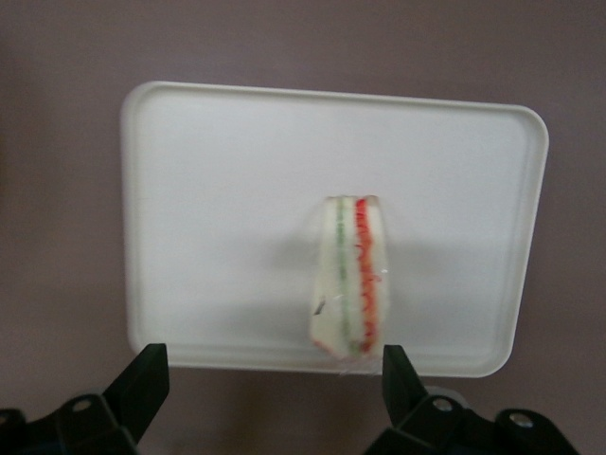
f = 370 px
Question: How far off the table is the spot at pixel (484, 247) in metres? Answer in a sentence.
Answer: Its height is 0.000 m.

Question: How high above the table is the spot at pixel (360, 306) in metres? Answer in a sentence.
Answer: Its height is 0.076 m.

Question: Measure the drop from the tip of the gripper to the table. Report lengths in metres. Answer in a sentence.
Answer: The tips are 0.191 m up.

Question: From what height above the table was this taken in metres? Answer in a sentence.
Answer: It's 0.342 m up.

